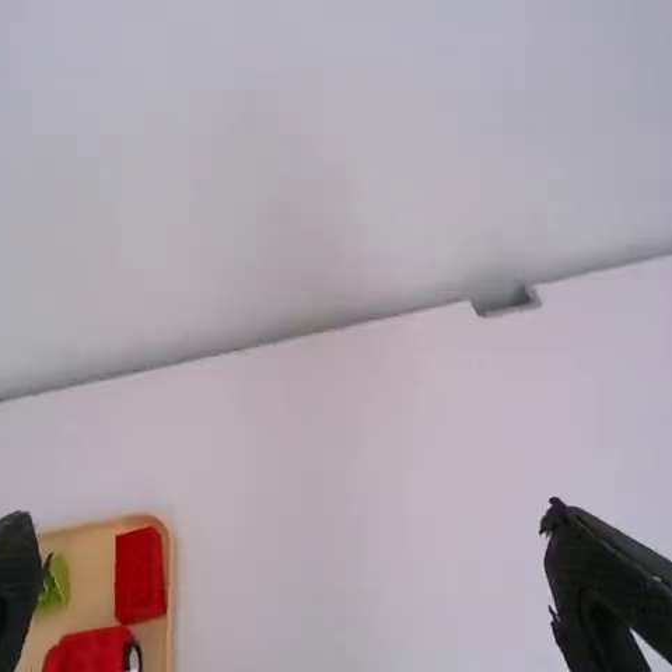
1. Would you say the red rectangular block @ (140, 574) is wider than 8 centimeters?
no
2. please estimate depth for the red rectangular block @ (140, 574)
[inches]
16 inches
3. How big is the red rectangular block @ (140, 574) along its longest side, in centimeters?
7 centimeters
